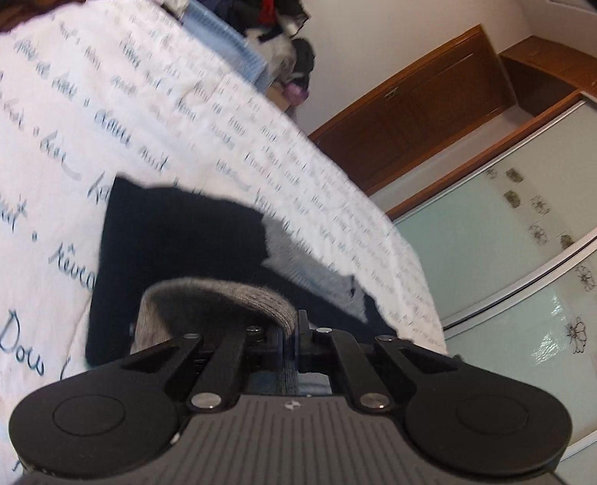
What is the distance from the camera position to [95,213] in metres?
0.169

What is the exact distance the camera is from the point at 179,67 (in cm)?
33.8

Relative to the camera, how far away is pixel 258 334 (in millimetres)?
104

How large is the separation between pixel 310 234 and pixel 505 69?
2.864 m

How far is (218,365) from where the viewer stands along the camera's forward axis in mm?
74

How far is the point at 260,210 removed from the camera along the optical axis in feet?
1.047

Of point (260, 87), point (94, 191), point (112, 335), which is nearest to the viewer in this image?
point (112, 335)

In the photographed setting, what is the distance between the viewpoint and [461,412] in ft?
0.163

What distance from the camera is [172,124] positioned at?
0.268 meters

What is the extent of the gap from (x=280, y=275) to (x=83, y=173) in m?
0.209

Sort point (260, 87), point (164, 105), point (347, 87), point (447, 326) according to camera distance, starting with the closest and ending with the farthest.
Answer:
point (164, 105)
point (260, 87)
point (447, 326)
point (347, 87)

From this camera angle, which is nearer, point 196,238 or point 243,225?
point 196,238

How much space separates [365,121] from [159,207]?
7.945ft

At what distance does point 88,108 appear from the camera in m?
0.186

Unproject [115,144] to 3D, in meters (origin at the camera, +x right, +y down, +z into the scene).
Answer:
(-0.157, -0.086, 0.202)

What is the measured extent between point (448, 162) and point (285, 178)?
246.0 centimetres

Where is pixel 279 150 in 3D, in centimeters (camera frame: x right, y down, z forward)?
(-3.1, -15.3, 46.0)

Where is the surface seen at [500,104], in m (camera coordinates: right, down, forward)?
(1.972, -1.352, 2.037)

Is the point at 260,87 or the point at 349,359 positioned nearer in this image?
the point at 349,359

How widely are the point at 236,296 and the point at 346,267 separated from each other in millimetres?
330

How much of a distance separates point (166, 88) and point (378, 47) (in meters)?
2.254

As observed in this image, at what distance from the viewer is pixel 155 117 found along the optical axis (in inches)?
9.89
